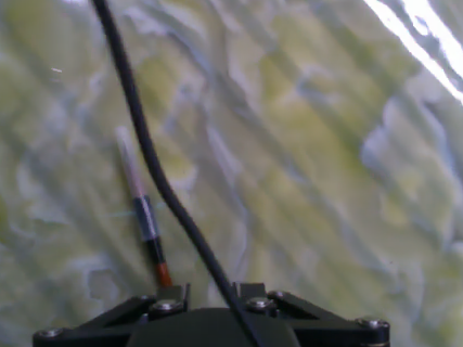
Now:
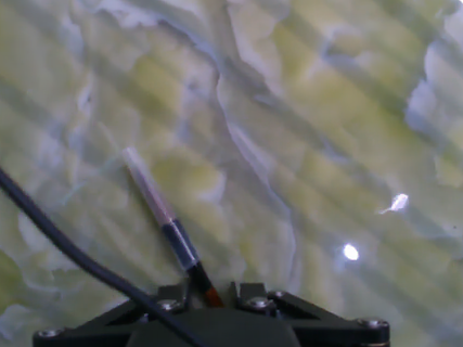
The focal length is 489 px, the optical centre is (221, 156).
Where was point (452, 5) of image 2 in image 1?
[415, 70]
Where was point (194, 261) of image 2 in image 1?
[154, 236]
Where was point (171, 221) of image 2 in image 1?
[142, 197]
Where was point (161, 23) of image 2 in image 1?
[170, 34]
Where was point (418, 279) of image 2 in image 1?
[348, 301]
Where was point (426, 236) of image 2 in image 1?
[362, 264]
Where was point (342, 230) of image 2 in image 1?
[289, 241]
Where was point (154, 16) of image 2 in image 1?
[166, 28]
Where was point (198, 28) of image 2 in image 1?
[201, 45]
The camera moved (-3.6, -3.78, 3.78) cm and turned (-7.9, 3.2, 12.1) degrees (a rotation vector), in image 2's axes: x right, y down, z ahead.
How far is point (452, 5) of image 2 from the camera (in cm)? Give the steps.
Match in image 1: (415, 70)
Lens distortion: small
Corrected for the turn = (415, 70) rotated by (7.9, -3.2, -12.1) degrees = (361, -36)
Parallax in x = 361 − 452 = -91 px
Pixels from centre = 361 − 221 = 140 px
Depth = (focal length × move right − pixels from centre × move ahead) ÷ parallax = (489 × (-3.6) − 140 × 3.78) ÷ (-91) = (-1760.4 − 529.2) ÷ (-91) = -2289.6 ÷ (-91) = 25.2 cm
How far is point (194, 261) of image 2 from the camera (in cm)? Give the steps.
Match in image 1: (154, 236)
Lens distortion: small
Corrected for the turn = (154, 236) rotated by (7.9, -3.2, -12.1) degrees = (138, 184)
Parallax in y = 184 − 261 = -77 px
Pixels from centre = 184 − 156 = 28 px
Depth = (focal length × move down − pixels from centre × move ahead) ÷ parallax = (489 × (-3.78) − 28 × 3.78) ÷ (-77) = (-1848.42 − 105.84) ÷ (-77) = -1954.26 ÷ (-77) = 25.4 cm
